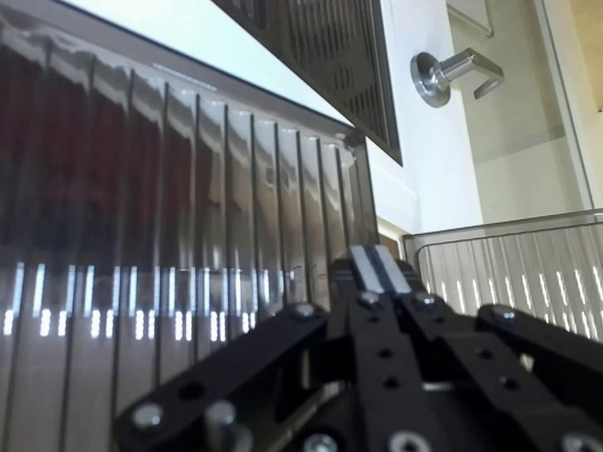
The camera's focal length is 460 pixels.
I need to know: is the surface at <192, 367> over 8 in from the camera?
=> No.
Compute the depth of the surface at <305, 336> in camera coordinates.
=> 4.4 in.
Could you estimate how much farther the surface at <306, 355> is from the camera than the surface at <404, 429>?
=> 1.6 in.
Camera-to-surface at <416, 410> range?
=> 3.2 in.
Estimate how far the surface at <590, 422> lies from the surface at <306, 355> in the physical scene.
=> 2.3 in.
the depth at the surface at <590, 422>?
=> 3.1 in.
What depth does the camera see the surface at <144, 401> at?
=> 3.5 in.
